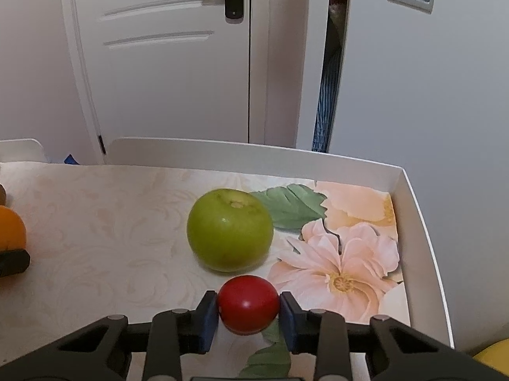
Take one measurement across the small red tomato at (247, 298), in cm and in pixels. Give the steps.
True size ≈ 2.9 cm
Edges: (243, 275), (255, 334)
Size in pixels = √((255 - 243)² + (334 - 275)²) = 60 px
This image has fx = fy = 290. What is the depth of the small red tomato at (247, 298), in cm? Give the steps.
Depth = focal length · true size / size in pixels = 290 · 2.9 / 60 = 14.0 cm
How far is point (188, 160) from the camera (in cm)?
25.9
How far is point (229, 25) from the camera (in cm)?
85.5
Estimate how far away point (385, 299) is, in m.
0.177
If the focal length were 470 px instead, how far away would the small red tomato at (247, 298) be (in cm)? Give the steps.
Depth = focal length · true size / size in pixels = 470 · 2.9 / 60 = 22.7 cm
